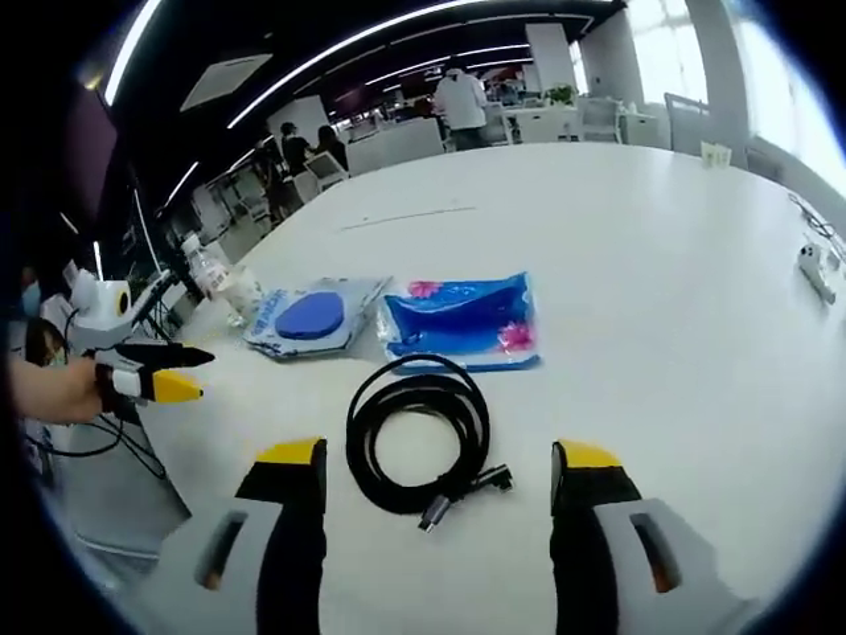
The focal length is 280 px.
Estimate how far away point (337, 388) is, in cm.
24.3
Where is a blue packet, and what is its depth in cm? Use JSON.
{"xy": [463, 322], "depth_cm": 24.1}
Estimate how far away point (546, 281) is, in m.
0.272
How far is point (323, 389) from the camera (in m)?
0.247
